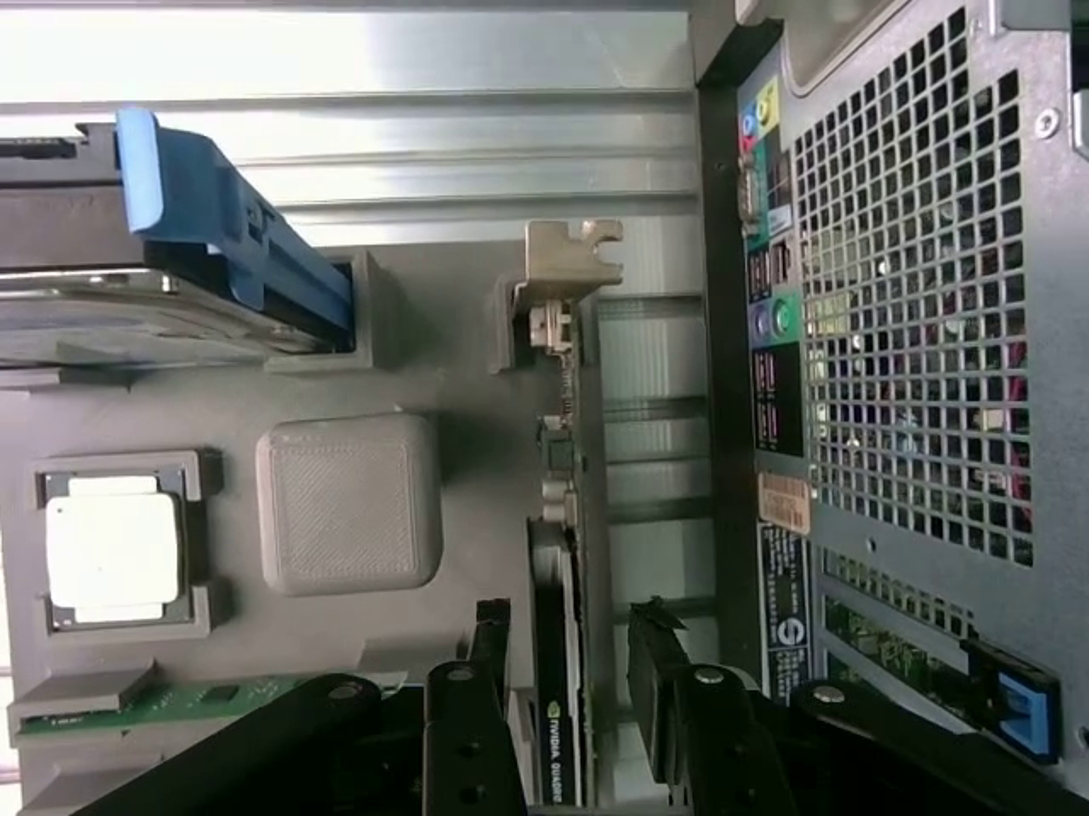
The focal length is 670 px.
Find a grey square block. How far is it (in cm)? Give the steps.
Location: (347, 500)
Edges: (260, 510), (440, 498)
Size in the image = sqrt((440 - 260)**2 + (510 - 498)**2) = 180 px
Actual size ~ 2.9 cm
Distance = focal length * actual size / size in the image = 670 * 2.9 / 180 = 10.8 cm
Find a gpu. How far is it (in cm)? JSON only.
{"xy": [557, 563], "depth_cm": 18.0}
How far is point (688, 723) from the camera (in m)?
0.09
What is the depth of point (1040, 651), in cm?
12.2
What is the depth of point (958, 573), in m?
0.14
